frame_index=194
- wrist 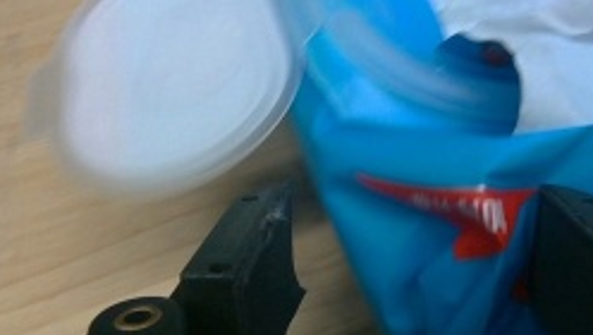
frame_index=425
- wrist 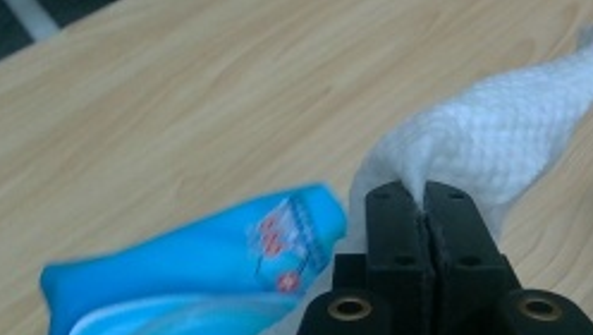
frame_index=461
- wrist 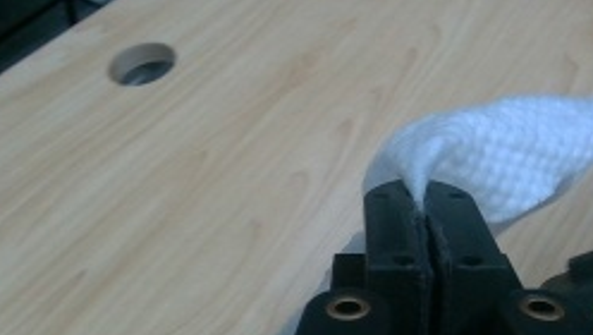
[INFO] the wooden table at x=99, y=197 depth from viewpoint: 0.325 metres
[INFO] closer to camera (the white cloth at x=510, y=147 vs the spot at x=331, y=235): The white cloth at x=510, y=147
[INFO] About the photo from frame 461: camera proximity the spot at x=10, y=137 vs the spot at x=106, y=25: The spot at x=10, y=137
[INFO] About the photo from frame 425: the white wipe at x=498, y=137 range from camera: 0.107 metres
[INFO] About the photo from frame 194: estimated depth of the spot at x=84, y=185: 0.221 metres
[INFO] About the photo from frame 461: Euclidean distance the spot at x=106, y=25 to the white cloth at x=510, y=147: 0.403 metres
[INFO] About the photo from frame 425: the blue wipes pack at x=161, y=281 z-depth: 0.182 metres
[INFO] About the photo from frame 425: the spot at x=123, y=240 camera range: 0.283 metres
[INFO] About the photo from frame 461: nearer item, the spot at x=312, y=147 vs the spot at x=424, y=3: The spot at x=312, y=147
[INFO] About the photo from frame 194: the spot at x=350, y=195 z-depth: 0.119 metres
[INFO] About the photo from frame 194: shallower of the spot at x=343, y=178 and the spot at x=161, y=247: The spot at x=343, y=178
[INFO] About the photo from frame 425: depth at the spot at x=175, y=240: 0.195 metres
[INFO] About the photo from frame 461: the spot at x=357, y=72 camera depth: 0.365 metres
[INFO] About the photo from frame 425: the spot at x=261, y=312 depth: 0.170 metres
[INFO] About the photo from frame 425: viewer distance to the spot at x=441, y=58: 0.325 metres
